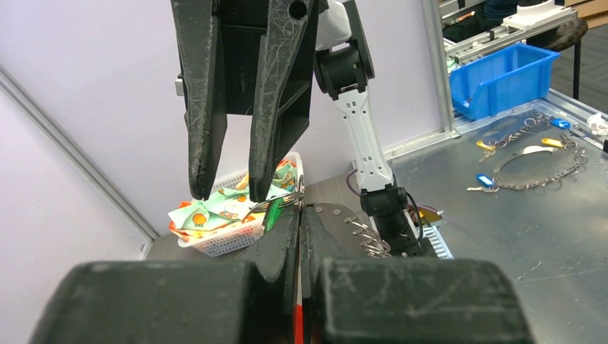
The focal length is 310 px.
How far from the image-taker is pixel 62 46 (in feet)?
2.413

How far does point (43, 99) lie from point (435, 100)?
1047 millimetres

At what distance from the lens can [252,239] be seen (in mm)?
803

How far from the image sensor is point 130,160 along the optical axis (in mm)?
914

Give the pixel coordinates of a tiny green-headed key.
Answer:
(273, 215)

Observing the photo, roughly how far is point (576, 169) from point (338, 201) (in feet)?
1.700

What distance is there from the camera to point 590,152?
647mm

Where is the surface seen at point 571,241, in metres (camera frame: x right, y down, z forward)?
(0.457, 0.114, 0.522)

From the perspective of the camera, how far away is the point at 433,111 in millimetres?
875

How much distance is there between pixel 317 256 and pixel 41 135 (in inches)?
40.11

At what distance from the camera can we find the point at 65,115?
827 mm

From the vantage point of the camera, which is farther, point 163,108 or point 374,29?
point 163,108

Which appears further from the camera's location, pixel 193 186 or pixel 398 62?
pixel 398 62

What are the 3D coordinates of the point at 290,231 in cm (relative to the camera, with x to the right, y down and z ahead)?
(-0.5, 2.0, 10.7)

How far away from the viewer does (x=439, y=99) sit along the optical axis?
2.773 feet

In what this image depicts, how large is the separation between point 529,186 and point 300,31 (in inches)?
27.51

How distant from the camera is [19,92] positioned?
77.6 centimetres

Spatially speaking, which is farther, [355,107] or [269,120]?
[355,107]
